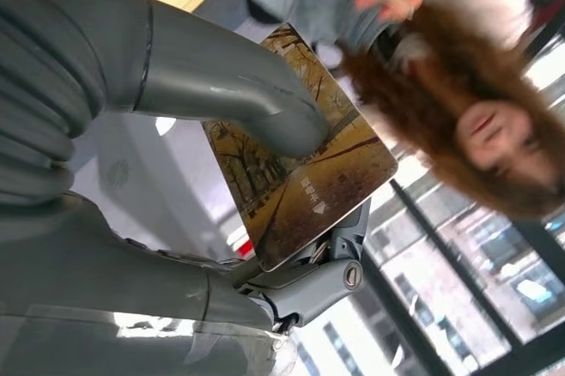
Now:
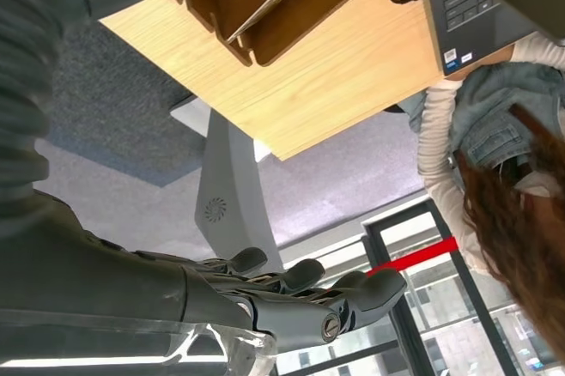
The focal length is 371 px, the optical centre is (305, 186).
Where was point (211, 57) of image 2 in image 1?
out of view
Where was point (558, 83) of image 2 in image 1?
out of view
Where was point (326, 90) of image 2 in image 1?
out of view
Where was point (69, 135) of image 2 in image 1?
out of view
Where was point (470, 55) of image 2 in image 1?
out of view
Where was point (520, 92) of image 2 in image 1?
out of view
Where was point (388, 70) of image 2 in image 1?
out of view
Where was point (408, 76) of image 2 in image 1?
out of view
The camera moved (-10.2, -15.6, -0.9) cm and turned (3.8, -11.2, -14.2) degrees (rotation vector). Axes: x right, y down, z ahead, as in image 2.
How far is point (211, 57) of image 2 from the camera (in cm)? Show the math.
In image 1: out of view, so can't triangulate
Depth by eye ≈ 43.2 cm
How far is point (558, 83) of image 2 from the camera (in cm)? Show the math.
In image 1: out of view, so can't triangulate
Depth by eye ≈ 77.0 cm
